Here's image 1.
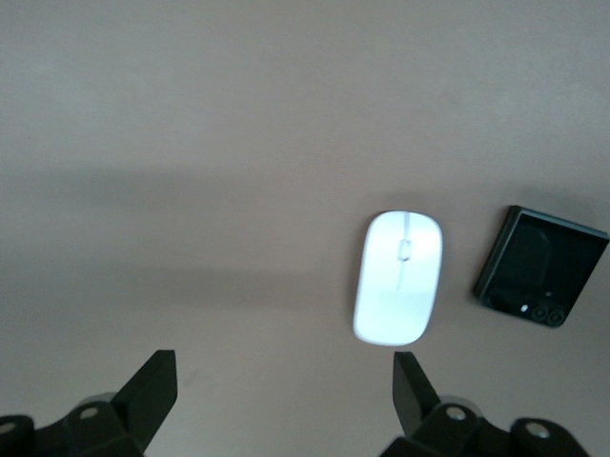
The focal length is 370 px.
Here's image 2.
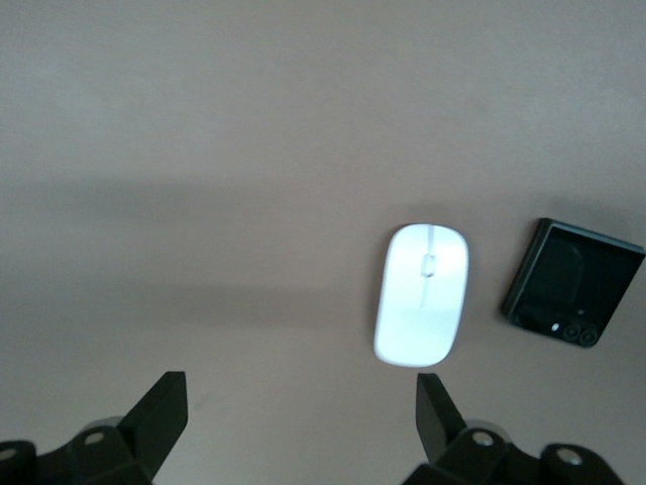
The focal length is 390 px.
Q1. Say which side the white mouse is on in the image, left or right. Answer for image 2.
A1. right

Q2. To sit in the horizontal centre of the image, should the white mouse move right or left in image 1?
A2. left

